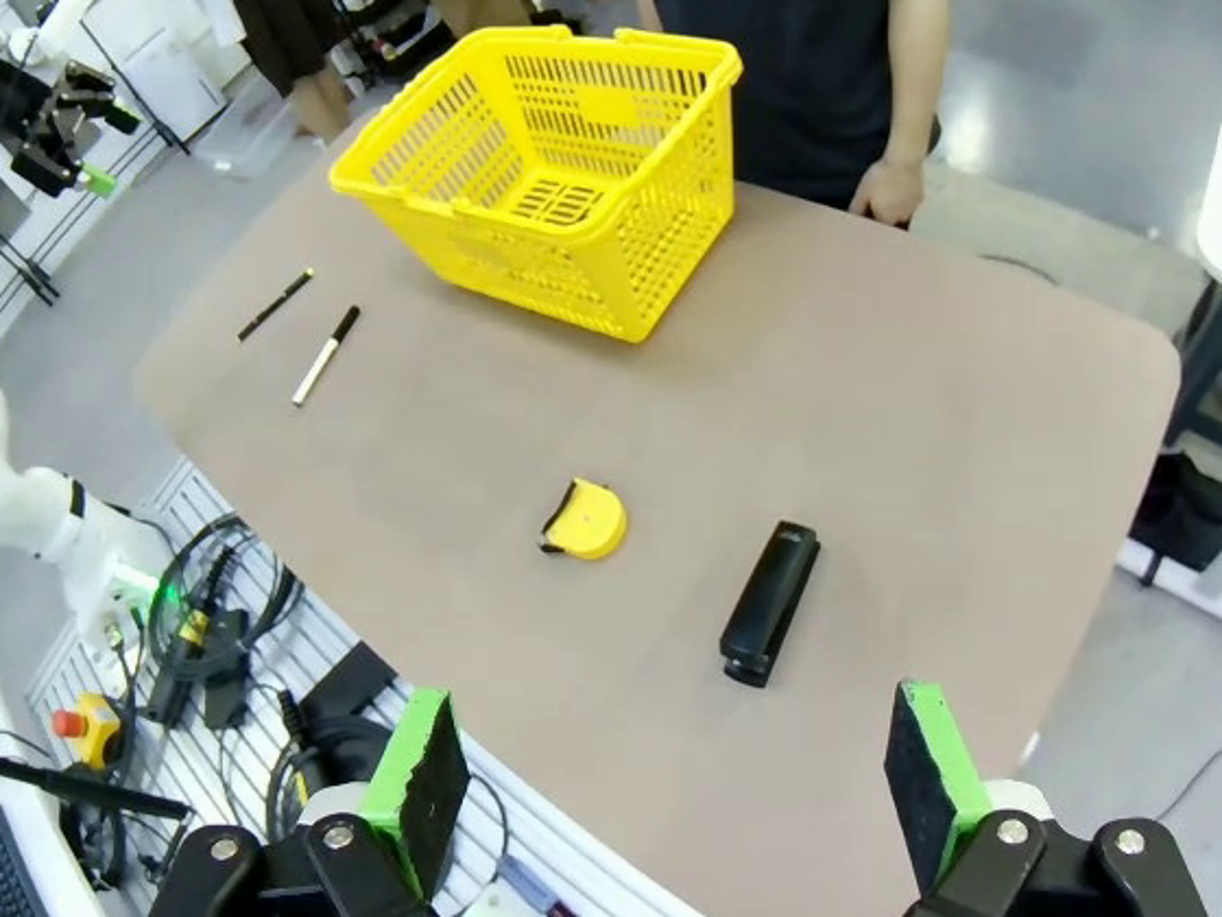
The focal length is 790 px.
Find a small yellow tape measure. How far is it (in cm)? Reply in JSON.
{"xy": [588, 525], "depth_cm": 62.3}
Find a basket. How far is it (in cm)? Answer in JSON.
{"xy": [548, 164], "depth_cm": 88.9}
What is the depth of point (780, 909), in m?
0.467
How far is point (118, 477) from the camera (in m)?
2.233
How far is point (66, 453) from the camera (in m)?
2.420
